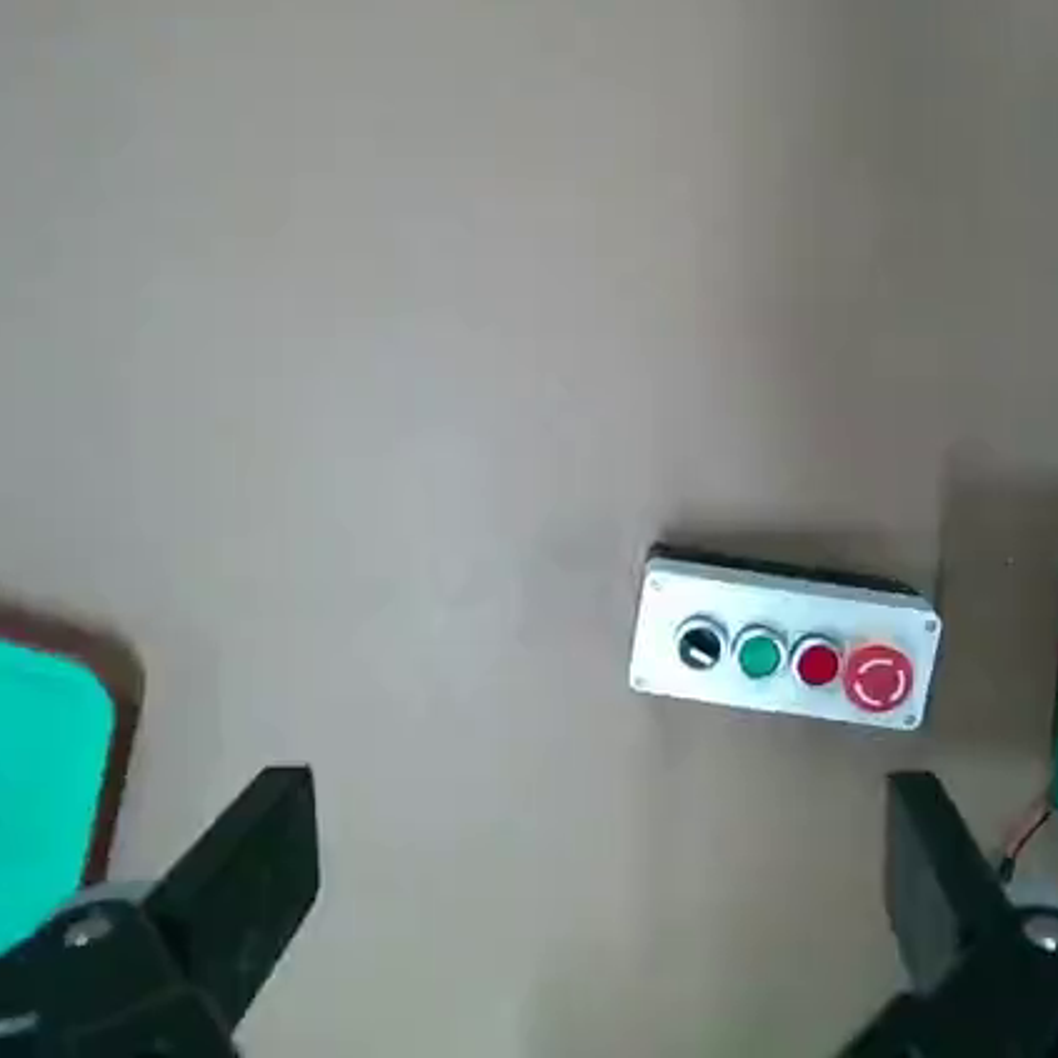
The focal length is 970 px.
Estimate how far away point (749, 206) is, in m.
0.573
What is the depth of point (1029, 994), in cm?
8.7
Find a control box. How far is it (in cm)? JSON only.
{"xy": [741, 634], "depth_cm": 54.2}
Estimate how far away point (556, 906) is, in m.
0.648
